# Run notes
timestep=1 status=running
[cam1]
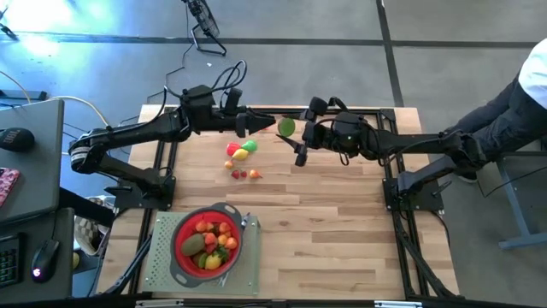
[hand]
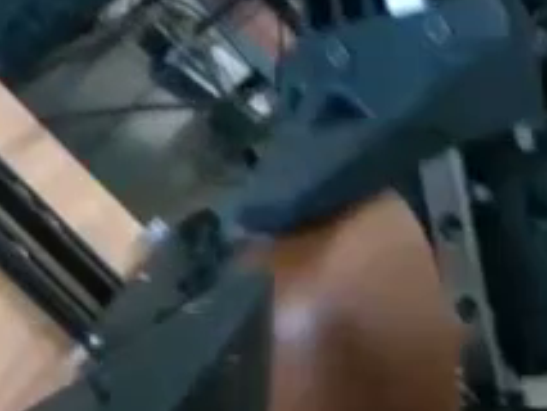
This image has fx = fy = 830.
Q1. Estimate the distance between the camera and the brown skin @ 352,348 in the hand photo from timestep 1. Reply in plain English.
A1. It's 0.13 m away.

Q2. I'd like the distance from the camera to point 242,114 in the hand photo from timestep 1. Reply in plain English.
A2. 2.66 m.

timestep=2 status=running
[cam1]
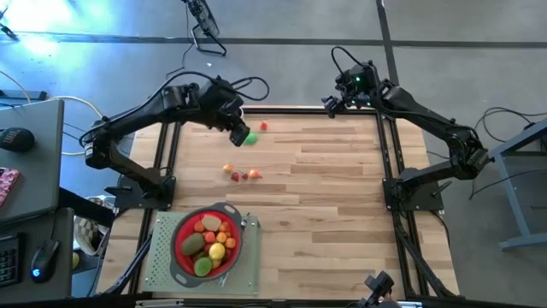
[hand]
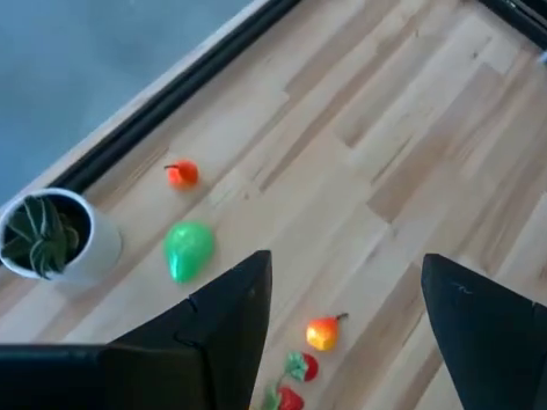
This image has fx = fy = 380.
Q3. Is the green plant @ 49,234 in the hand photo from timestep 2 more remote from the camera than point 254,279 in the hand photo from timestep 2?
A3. yes

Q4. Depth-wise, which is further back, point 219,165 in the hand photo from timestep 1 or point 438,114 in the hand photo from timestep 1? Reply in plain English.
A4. It would be point 219,165 in the hand photo from timestep 1.

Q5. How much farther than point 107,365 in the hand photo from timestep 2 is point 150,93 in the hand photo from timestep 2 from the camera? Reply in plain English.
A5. Point 150,93 in the hand photo from timestep 2 is 0.40 m farther back.

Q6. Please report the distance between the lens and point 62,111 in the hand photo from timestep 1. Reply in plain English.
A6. Close to 2.25 m.

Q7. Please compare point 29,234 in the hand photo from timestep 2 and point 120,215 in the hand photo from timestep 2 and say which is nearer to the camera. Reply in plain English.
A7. Should be point 29,234 in the hand photo from timestep 2.

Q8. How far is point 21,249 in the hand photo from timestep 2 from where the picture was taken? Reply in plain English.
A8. Maybe 0.31 m.

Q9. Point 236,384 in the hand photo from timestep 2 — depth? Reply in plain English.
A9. Point 236,384 in the hand photo from timestep 2 sits about 0.08 m away.

